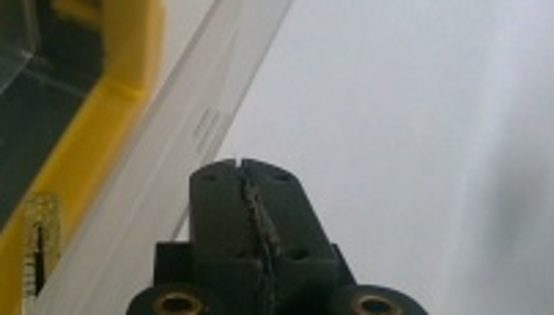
### Give the depth of pixel column 368, row 1 relative to the camera.
28.3 centimeters

### So is pixel column 374, row 204 further from the camera than 30 centimeters, would you say?
No

### Which of these is closer to the viewer: pixel column 363, row 94 or pixel column 495, row 28?
Pixel column 363, row 94

### Give me the range from the camera to pixel column 407, row 141.
24.5 centimeters

